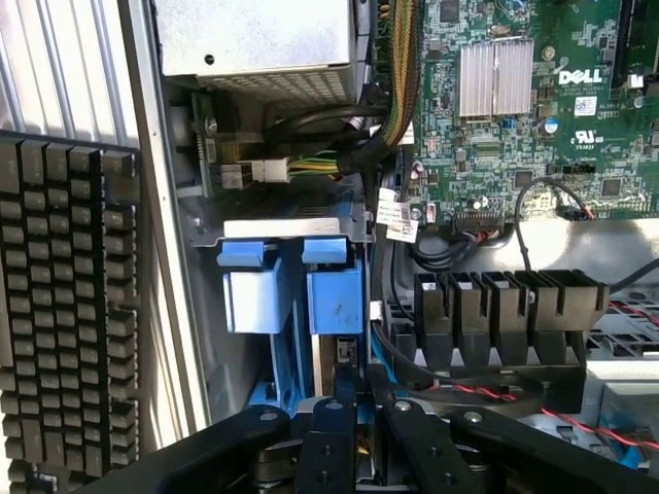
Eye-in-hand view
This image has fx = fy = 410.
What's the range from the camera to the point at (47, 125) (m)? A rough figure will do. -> 0.31 m
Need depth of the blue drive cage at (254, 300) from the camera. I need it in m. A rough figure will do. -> 0.16 m
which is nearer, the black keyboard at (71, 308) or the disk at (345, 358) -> The disk
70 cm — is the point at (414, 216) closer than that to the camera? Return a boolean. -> True
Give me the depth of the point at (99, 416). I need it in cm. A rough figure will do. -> 34 cm
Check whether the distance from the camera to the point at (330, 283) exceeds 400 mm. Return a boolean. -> False
